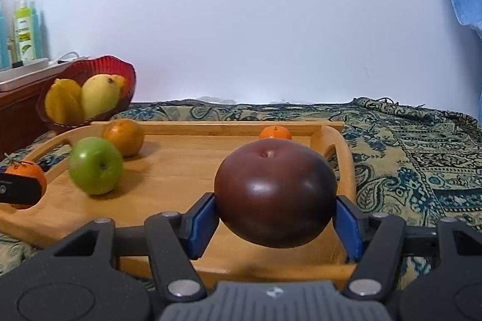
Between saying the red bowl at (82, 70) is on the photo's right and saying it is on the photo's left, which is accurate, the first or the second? the second
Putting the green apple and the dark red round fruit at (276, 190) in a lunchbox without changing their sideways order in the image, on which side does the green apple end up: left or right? left
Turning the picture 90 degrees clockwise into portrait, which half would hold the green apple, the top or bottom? top
